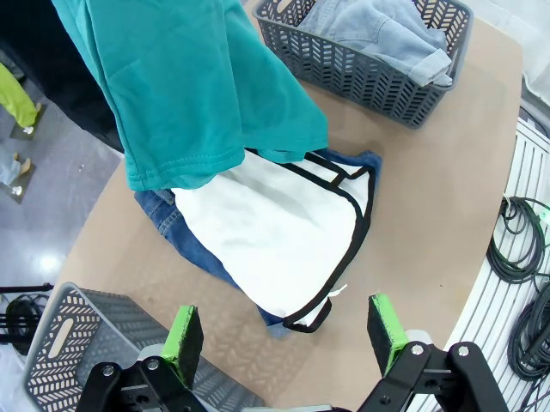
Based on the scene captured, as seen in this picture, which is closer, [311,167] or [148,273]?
[311,167]

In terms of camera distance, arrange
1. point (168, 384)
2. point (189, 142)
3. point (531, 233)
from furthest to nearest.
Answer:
point (531, 233) → point (189, 142) → point (168, 384)

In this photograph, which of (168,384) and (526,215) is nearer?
(168,384)

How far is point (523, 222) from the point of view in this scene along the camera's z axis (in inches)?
20.12

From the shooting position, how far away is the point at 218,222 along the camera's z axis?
0.392 meters

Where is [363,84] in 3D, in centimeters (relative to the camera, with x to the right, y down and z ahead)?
(12.9, -17.8, 41.0)

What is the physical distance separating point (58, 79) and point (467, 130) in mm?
736

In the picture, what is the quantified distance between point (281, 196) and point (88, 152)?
1597 millimetres

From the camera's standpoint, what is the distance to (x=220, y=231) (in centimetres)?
38.9

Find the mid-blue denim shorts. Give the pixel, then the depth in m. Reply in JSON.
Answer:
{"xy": [172, 226], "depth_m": 0.415}

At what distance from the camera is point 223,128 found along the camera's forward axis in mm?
196

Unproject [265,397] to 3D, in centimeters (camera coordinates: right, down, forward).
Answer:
(-1.2, 26.3, 37.4)

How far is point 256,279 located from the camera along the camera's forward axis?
358 mm

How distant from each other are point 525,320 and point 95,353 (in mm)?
803

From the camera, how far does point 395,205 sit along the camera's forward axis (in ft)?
1.380

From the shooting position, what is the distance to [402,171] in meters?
0.431

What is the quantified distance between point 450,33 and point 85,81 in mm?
673

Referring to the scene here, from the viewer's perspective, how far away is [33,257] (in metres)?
1.425
